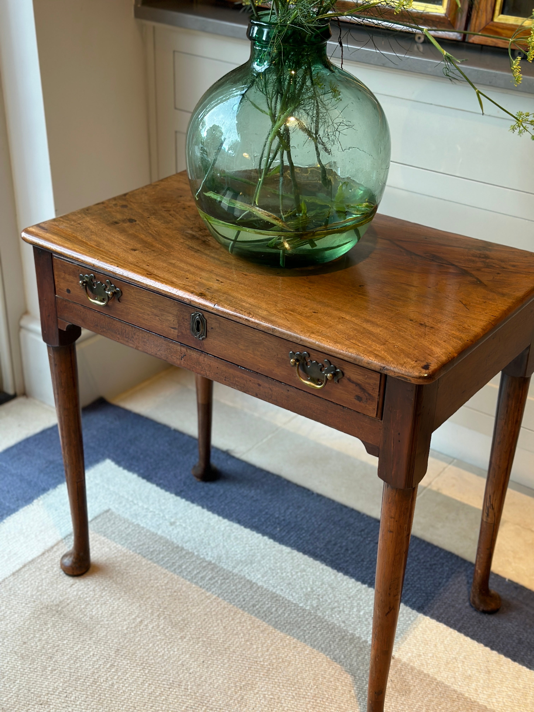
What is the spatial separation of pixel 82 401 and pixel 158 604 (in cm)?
77

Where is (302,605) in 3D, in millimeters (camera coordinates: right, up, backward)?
(71, -505, -1505)

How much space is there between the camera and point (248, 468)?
1894 mm

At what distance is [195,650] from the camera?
4.58 ft

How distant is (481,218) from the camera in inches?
63.5

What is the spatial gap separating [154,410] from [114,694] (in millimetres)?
924

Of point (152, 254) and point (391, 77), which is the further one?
point (391, 77)

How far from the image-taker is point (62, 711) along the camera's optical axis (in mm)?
1273

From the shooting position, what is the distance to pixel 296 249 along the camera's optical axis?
1082 mm

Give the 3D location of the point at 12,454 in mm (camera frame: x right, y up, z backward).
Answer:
(-651, -252, -1899)

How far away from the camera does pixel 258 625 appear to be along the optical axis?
57.2 inches

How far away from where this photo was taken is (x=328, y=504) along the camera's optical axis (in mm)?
1780

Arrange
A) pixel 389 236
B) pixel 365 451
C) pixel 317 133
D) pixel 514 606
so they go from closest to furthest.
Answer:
pixel 317 133
pixel 389 236
pixel 514 606
pixel 365 451

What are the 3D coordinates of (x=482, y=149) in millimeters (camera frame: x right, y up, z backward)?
(449, 430, -1547)

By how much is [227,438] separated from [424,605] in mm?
711

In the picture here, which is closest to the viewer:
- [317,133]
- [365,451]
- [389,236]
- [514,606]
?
[317,133]

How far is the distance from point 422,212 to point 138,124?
32.5 inches

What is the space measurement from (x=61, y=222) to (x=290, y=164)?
1.47ft

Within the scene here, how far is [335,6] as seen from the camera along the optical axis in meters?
1.22

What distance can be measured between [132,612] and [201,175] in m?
0.88

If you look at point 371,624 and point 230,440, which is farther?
point 230,440

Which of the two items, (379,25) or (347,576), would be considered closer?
(379,25)

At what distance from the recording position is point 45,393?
2.10 m
